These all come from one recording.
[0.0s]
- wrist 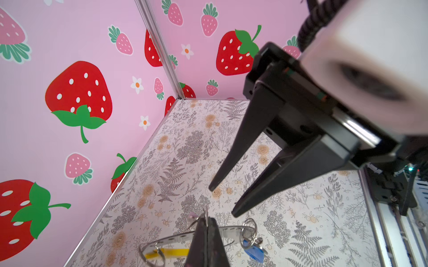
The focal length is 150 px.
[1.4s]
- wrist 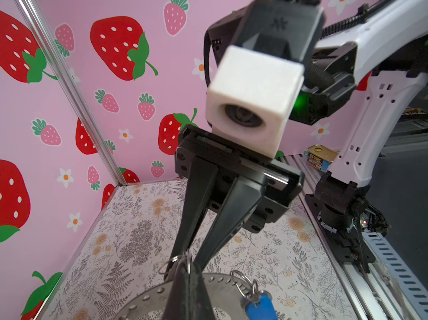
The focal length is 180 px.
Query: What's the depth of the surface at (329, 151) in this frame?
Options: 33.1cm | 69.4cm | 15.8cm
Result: 69.4cm
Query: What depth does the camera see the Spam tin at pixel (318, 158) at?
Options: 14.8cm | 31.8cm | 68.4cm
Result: 68.4cm
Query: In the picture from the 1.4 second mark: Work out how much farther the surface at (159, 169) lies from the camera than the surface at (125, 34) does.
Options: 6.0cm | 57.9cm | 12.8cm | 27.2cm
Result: 27.2cm
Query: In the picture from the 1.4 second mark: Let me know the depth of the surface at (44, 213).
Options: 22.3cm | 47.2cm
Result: 47.2cm
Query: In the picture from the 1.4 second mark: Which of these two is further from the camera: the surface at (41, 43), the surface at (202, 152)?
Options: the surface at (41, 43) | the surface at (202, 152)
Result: the surface at (41, 43)
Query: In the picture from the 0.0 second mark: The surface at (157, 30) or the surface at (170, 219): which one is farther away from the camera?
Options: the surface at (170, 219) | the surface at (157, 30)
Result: the surface at (157, 30)
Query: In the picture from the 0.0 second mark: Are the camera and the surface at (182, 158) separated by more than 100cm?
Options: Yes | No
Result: No
